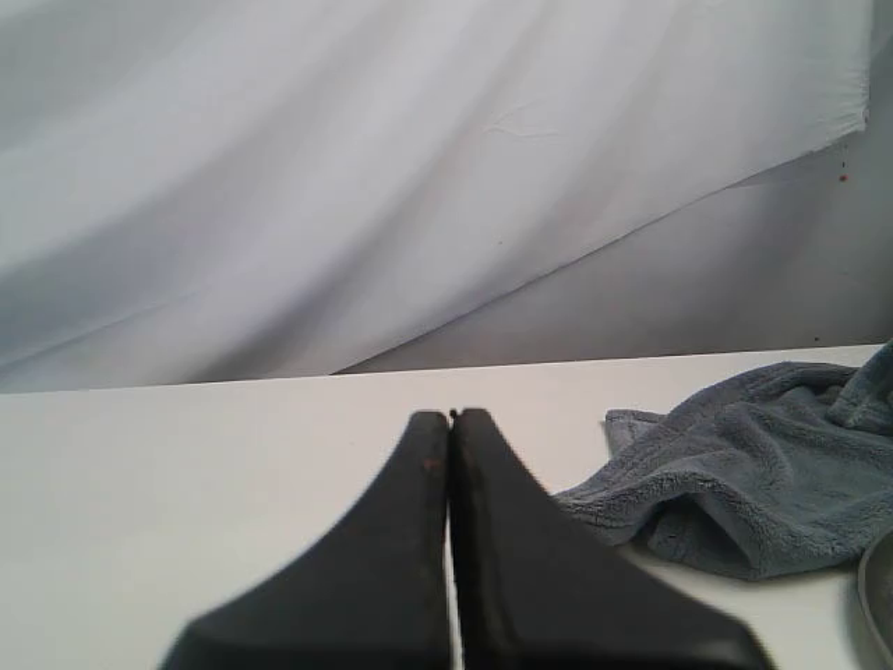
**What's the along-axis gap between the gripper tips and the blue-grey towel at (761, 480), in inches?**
Roughly 8.5 inches.

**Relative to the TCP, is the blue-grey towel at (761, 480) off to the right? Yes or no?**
Yes.

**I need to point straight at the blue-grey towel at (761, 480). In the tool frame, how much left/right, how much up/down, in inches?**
6.7 inches right, 5.9 inches down.

